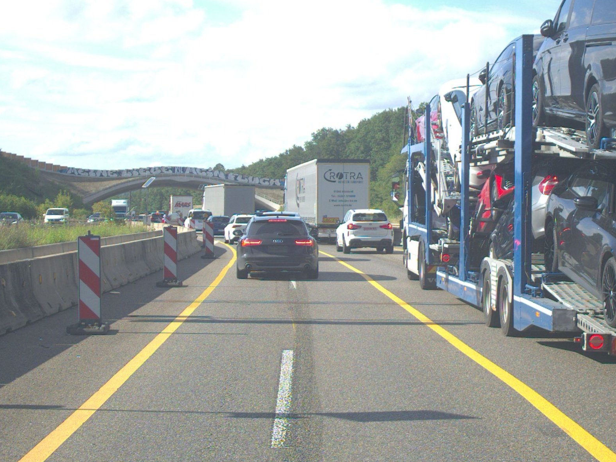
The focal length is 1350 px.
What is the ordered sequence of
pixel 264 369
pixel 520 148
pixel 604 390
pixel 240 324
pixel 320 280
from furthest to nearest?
pixel 320 280 > pixel 240 324 > pixel 520 148 > pixel 264 369 > pixel 604 390

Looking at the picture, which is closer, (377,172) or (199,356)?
(199,356)

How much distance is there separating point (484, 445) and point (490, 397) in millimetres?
2374

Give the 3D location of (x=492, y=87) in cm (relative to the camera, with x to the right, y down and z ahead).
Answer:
(338, -261, 2459)

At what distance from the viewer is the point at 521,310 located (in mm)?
16234

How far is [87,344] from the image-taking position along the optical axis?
15329 mm

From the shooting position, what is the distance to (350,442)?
28.9 feet

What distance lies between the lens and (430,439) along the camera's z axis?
29.4ft

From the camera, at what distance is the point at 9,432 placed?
9228 mm

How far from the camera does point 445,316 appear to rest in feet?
64.6

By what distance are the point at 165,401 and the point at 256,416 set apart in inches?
41.7

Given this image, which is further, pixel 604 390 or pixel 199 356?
pixel 199 356

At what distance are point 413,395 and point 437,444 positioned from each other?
2.32 metres

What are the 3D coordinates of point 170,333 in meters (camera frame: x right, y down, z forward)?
(-1.68, 1.25, 16.48)

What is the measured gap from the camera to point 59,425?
9528mm

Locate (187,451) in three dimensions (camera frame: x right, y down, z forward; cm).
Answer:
(-76, 139, 851)

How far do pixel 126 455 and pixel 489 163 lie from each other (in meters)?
12.5

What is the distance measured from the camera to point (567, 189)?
16282mm

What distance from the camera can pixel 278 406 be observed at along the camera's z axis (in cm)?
1052

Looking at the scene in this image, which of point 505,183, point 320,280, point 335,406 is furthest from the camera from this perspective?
point 320,280

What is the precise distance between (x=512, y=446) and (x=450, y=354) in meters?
5.52

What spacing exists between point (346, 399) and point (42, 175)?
6989 mm

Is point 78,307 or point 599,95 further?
point 78,307
